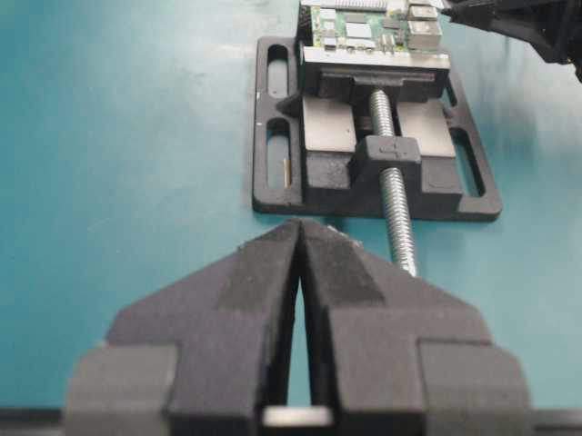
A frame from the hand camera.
Can you tell if pixel (556, 372) is closer to the camera than pixel (533, 265)? Return a boolean.
True

what is distance of pixel (577, 330) to the camera
Round it.
13 inches.

Has pixel (517, 152) got more than 10 inches of space between it and the camera? Return a boolean.
True

Guess how far pixel (245, 200) is from the lens. Round it.
15 inches.

camera to pixel (23, 159) distance pls
Round it.
15 inches.

Give the depth of pixel (462, 167) relative to the camera. Round it.
16 inches.

